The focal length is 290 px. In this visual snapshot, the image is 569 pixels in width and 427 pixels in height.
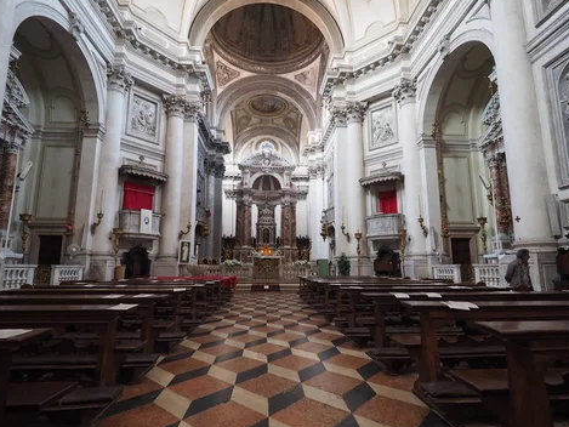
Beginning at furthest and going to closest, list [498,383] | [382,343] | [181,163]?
[181,163] → [382,343] → [498,383]

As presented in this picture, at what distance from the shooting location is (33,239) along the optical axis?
885 cm

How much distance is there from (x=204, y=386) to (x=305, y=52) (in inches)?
811

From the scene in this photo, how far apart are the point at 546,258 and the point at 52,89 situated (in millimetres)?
13259

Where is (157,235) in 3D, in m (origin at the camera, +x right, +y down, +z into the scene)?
(-4.47, 0.81, 10.39)

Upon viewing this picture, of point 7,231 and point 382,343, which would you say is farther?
point 7,231

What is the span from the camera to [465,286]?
3.90 metres

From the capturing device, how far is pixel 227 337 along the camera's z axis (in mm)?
3702

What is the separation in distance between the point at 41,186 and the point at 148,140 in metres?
3.55

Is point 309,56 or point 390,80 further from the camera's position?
point 309,56

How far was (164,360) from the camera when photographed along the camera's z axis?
2.84 meters

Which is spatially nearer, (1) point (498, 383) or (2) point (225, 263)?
(1) point (498, 383)

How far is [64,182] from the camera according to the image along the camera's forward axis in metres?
9.13

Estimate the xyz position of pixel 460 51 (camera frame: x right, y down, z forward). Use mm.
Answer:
(4958, -4535, 8423)

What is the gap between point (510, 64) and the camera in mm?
5882

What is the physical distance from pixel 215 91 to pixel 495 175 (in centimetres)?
1649

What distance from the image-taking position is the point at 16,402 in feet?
3.92

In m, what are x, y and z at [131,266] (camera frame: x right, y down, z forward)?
(-5.14, 1.80, 9.92)

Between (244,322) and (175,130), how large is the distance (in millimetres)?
9203

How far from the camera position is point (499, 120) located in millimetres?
8495

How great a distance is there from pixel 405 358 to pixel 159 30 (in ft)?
44.5

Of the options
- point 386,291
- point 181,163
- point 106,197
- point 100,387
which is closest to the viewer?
point 100,387

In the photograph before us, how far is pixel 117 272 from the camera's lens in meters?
8.55
